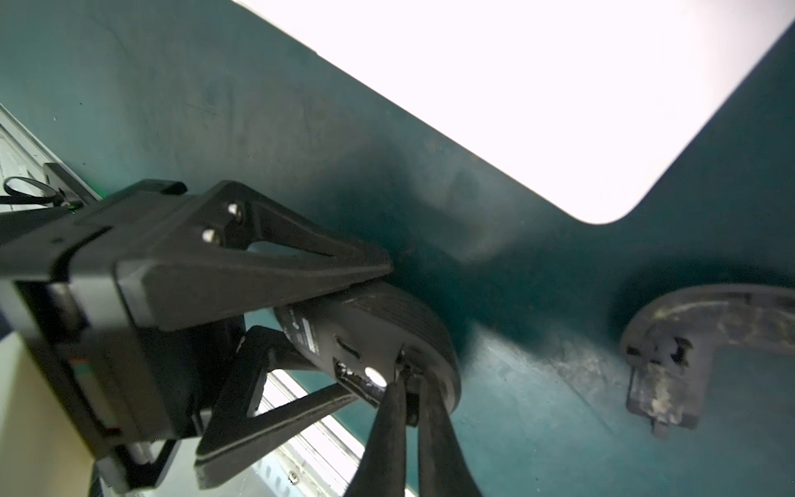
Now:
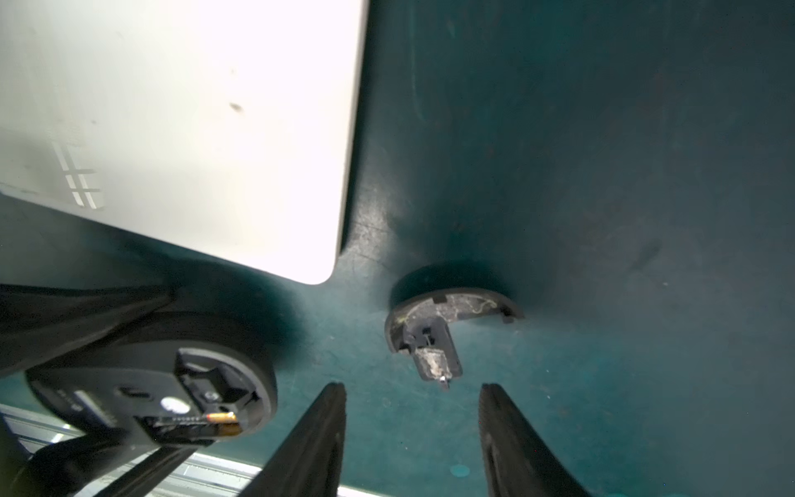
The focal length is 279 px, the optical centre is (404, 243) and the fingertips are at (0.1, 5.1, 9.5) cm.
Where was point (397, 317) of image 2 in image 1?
[658, 308]
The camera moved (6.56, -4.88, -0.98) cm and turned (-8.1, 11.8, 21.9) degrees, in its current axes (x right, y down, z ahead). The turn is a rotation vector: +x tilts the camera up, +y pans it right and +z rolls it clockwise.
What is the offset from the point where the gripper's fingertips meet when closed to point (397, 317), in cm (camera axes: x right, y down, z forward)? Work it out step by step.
Same point in image 1: (658, 308)
Lens distortion: small
With the camera's turn undone = (658, 308) rotated by (8.1, -11.8, -21.9) degrees = (567, 187)
Parallax in x = 567 - 397 = 170 px
Pixels from centre = 567 - 404 = 163 px
Depth = (focal length · move right - pixels from centre · move ahead) / parallax = (279 · 6.56 - 163 · (-0.98)) / 170 = (1830.24 - (-159.74)) / 170 = 1989.98 / 170 = 11.7 cm
Right of the camera ≈ -0.3 cm
Down from the camera ≈ 2.9 cm
Offset = (right, down, depth) - fingertips = (-0.3, 2.9, 11.7) - (0.1, 5.1, 9.5) = (-0.4, -2.2, 2.2) cm
Between the fingers? no
